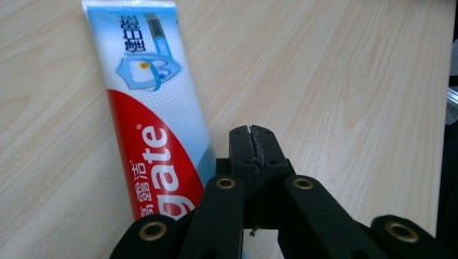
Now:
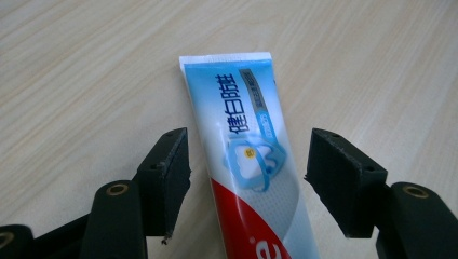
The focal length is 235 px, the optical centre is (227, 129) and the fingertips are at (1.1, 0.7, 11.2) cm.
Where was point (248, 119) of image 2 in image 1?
[145, 43]
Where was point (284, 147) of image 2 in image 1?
[179, 62]
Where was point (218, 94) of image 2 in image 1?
[118, 25]
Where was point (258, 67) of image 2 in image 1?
[163, 12]
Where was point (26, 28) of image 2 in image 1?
out of view
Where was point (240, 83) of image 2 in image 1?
[141, 19]
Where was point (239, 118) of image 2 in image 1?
[137, 42]
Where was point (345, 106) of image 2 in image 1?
[246, 46]
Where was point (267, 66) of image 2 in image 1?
[171, 12]
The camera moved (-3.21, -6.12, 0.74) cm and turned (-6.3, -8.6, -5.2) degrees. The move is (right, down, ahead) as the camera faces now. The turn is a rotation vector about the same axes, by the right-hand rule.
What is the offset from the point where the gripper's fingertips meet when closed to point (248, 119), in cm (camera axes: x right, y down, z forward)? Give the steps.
In image 1: (145, 43)
Lens distortion: small
Corrected for the turn = (145, 43) rotated by (6.3, 8.6, 5.2) degrees = (189, 11)
Disparity in y = 11 - 119 = -108 px
Pixels from centre = 11 - 129 = -118 px
Depth = (focal length * move down - pixels from centre * move ahead) / disparity = (235 * (-6.12) - (-118) * 0.74) / (-108) = (-1438.2 - (-87.32)) / (-108) = -1350.88 / (-108) = 12.5 cm
Right of the camera = (x - centre x) * depth / focal length = (248 - 227) * 12.5 / 235 = 1.1 cm
Down from the camera = (y - centre y) * depth / focal length = (119 - 129) * 12.5 / 235 = -0.5 cm
Offset = (right, down, depth) - fingertips = (1.1, -0.5, 12.5) - (1.1, 0.7, 11.2) = (0.0, -1.2, 1.3) cm
Between the fingers? no
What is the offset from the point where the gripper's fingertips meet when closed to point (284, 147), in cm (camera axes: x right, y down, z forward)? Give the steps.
In image 1: (179, 62)
Lens distortion: small
Corrected for the turn = (179, 62) rotated by (6.3, 8.6, 5.2) degrees = (221, 32)
Disparity in y = 32 - 147 = -115 px
Pixels from centre = 32 - 129 = -97 px
Depth = (focal length * move down - pixels from centre * move ahead) / disparity = (235 * (-6.12) - (-97) * 0.74) / (-115) = (-1438.2 - (-71.78)) / (-115) = -1366.42 / (-115) = 11.9 cm
Right of the camera = (x - centre x) * depth / focal length = (284 - 227) * 11.9 / 235 = 2.9 cm
Down from the camera = (y - centre y) * depth / focal length = (147 - 129) * 11.9 / 235 = 0.9 cm
Offset = (right, down, depth) - fingertips = (2.9, 0.9, 11.9) - (1.1, 0.7, 11.2) = (1.8, 0.2, 0.7) cm
Between the fingers? maybe
